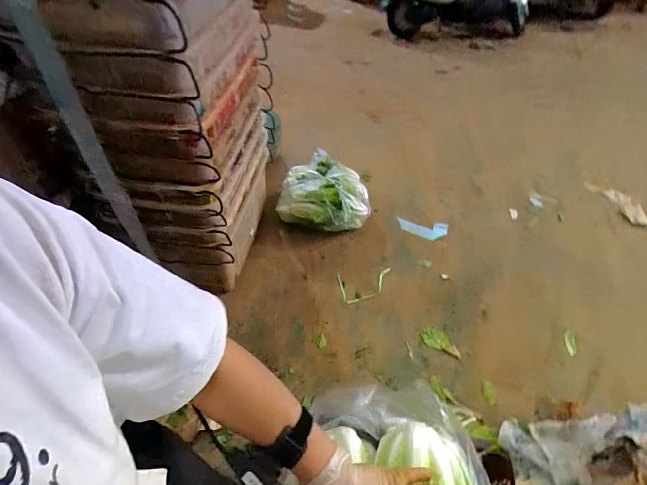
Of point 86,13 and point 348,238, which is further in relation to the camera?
point 348,238

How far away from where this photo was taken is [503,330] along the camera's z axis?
145.8cm

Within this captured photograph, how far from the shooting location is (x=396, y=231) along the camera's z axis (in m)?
1.718

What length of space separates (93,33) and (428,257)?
1.455 metres

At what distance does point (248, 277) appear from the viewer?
172.1 centimetres

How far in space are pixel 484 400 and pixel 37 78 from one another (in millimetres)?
1599

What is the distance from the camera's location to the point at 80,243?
220 millimetres

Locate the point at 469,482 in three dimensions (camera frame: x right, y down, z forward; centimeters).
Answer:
(21.4, 35.1, 51.8)

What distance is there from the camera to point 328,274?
156.1 cm

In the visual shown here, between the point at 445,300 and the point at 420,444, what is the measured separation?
1158mm

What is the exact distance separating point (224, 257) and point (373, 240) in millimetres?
738

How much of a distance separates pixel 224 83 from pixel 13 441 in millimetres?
1160

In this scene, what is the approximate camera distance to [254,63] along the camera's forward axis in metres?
1.230

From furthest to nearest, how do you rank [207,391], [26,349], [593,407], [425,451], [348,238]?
[348,238]
[593,407]
[425,451]
[207,391]
[26,349]

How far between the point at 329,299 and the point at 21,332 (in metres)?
1.330

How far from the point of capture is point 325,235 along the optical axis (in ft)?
5.418

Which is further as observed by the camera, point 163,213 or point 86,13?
point 163,213

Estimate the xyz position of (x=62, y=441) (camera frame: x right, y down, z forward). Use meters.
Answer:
(-0.138, 0.105, 0.186)

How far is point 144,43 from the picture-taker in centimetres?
67.9

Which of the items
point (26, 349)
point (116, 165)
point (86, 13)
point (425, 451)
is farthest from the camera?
point (116, 165)

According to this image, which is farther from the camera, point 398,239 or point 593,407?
point 398,239

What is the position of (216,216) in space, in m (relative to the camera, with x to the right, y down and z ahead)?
(-0.337, -0.081, 1.110)

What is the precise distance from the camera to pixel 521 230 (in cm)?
199.4
